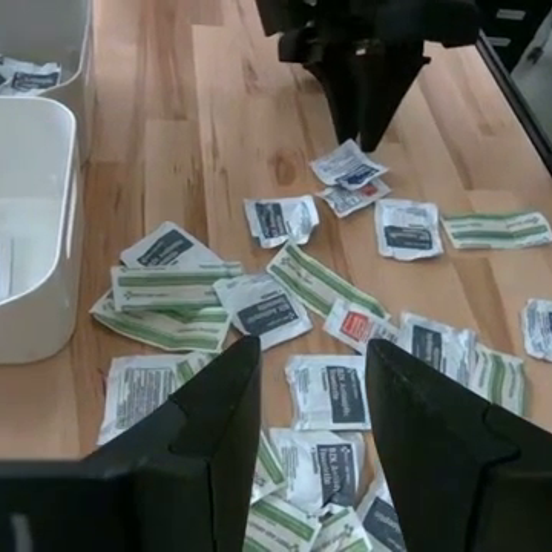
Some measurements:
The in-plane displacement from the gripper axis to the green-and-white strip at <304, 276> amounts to 1cm to the right and 6cm down.
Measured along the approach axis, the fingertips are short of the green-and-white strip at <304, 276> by 23cm.
